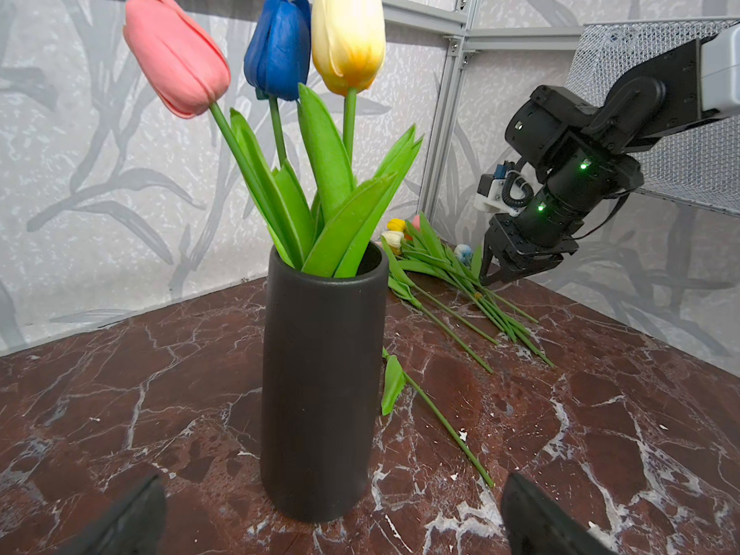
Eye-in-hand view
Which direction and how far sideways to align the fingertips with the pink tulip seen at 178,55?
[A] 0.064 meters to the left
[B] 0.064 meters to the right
A

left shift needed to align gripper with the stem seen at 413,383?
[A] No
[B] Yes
A

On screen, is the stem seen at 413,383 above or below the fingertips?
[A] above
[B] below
A

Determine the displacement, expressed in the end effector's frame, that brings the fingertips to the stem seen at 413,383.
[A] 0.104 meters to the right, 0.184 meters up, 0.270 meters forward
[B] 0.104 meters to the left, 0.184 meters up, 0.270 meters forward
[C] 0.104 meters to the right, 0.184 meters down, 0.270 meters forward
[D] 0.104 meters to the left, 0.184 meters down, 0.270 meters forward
C

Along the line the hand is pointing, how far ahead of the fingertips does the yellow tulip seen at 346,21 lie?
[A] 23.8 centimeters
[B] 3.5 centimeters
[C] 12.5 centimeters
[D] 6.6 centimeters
C

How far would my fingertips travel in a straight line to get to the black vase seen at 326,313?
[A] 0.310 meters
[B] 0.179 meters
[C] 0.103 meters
C

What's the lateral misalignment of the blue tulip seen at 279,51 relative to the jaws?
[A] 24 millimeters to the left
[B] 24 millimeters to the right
A

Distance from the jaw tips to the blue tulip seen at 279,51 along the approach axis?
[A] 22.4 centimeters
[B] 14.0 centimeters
B

